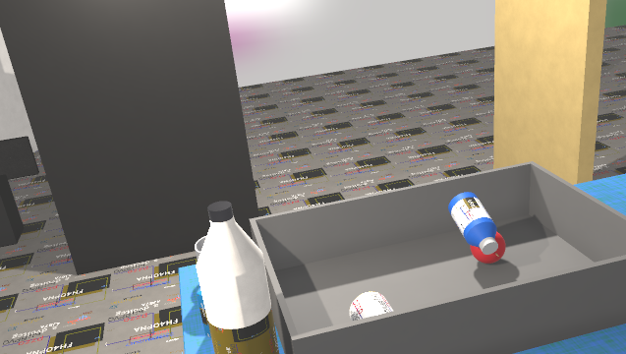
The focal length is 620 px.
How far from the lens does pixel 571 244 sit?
1.187m

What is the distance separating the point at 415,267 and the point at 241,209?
163.1 cm

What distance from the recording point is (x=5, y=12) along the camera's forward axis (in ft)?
7.399

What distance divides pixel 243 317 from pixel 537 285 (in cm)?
42.5

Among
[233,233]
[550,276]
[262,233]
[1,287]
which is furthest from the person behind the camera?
[1,287]

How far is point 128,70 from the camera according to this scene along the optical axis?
7.933ft

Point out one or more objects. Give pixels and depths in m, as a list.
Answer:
- bottle (474, 221): 1.095 m

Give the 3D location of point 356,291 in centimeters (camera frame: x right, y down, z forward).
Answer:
(7.9, 20.9, 112.4)

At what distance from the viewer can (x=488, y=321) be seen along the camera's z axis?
89.2 centimetres

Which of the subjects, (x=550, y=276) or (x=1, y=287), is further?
(x=1, y=287)

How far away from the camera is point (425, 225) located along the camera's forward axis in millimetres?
1273

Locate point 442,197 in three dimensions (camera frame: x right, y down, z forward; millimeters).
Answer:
(264, 41, 1259)

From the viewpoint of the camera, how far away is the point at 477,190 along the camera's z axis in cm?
127.3

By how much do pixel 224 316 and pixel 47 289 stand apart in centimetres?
205.6

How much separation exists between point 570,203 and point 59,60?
191.8 cm

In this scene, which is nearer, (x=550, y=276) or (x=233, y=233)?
(x=233, y=233)

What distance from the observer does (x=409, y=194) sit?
123.8cm

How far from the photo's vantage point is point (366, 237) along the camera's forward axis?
4.098 ft
